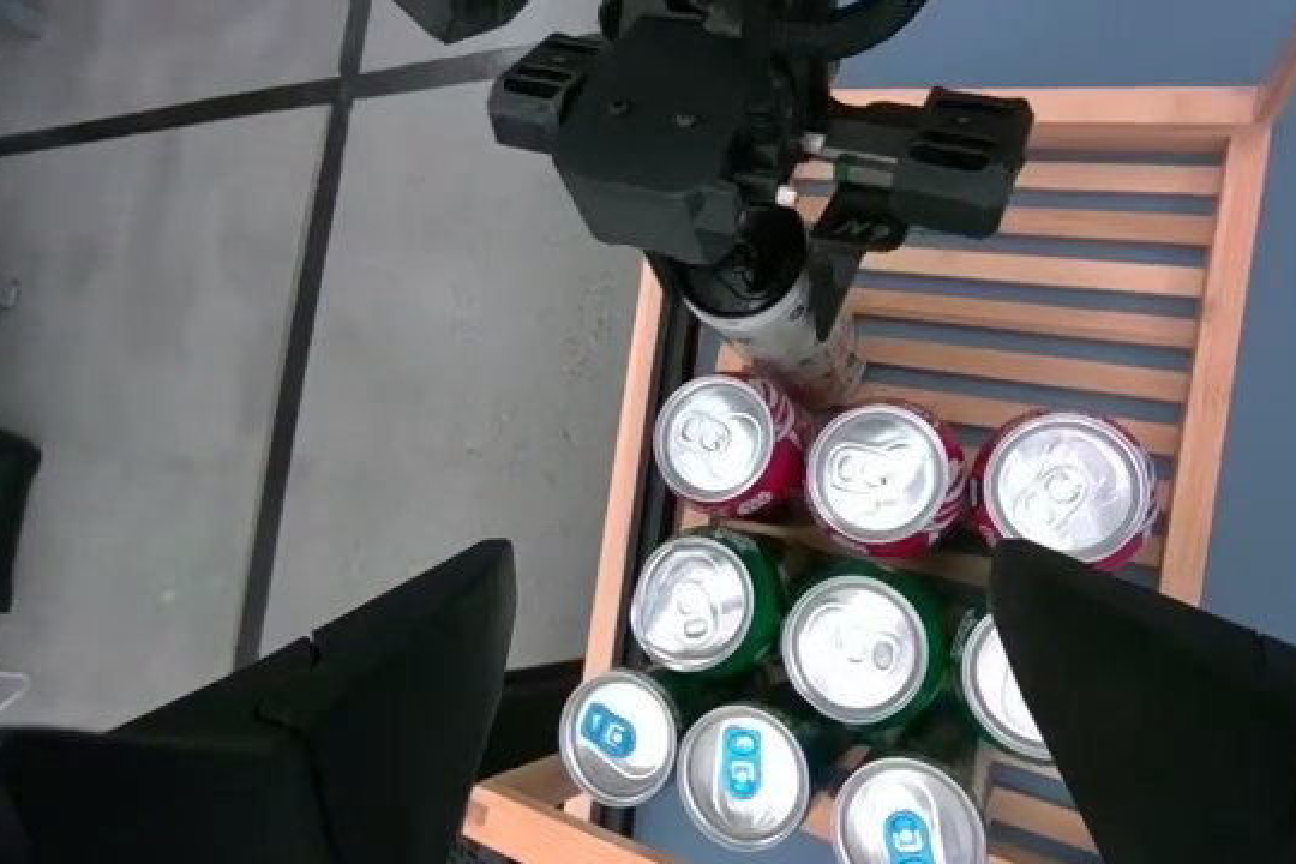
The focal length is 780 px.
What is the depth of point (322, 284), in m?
1.745
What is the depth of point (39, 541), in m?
1.974
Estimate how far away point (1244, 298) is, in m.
0.372
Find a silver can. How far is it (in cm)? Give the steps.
Pixel: (906, 814)
Endpoints: (836, 810), (978, 810)
Apparent size = 978 − 836 = 142 px
Physical size ≈ 4.7 cm
Depth = focal length × physical size / apparent size = 780 × 4.7 / 142 = 25.8 cm
